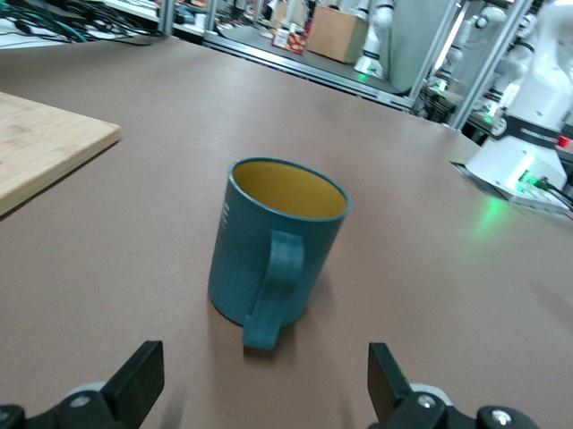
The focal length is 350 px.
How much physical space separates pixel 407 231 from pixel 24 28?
0.878 metres

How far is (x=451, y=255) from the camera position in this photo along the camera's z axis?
42.1 cm

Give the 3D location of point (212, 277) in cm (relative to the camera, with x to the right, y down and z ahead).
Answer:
(-5.2, 4.1, 23.7)

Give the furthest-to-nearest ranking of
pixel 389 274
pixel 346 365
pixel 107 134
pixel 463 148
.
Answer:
pixel 463 148 > pixel 107 134 > pixel 389 274 > pixel 346 365

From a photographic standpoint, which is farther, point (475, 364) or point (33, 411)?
point (475, 364)

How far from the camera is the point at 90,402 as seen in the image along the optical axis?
103 millimetres

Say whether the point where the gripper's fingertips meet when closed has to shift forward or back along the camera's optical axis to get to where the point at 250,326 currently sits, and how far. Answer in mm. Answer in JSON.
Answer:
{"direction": "forward", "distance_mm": 34}

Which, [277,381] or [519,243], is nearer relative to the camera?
[277,381]

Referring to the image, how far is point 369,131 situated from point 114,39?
72.5cm

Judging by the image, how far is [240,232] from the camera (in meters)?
0.199

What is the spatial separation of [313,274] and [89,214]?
195 millimetres

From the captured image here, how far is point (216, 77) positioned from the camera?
90.9 centimetres

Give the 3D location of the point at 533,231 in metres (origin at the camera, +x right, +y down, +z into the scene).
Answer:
(0.422, 0.022, 0.595)

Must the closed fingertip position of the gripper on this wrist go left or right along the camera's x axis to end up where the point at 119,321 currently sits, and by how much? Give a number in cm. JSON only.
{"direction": "left", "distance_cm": 9.3}

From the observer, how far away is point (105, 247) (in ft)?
0.851

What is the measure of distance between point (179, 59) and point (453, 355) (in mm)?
985

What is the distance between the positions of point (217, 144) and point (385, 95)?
166.7cm

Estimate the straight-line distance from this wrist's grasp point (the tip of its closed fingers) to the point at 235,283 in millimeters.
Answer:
61

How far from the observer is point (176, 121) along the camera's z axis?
535mm

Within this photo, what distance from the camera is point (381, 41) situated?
2.423 m

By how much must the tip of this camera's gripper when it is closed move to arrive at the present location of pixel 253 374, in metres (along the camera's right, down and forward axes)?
(-0.011, 0.031, 0.041)

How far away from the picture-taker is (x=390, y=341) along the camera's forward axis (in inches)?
10.35

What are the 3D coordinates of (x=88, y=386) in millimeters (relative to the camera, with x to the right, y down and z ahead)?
(-98, 82, 167)

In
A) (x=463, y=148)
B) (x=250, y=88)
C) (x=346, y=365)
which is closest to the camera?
(x=346, y=365)

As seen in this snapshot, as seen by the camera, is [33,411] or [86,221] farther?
[86,221]

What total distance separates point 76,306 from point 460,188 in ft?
2.253

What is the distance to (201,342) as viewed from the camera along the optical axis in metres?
0.214
